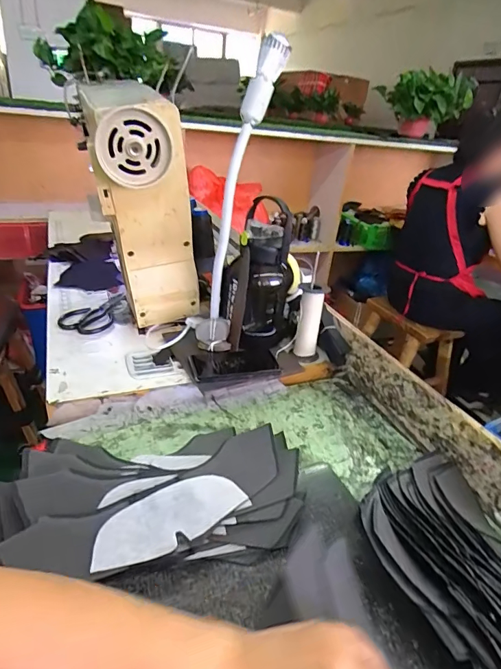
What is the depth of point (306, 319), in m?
0.76
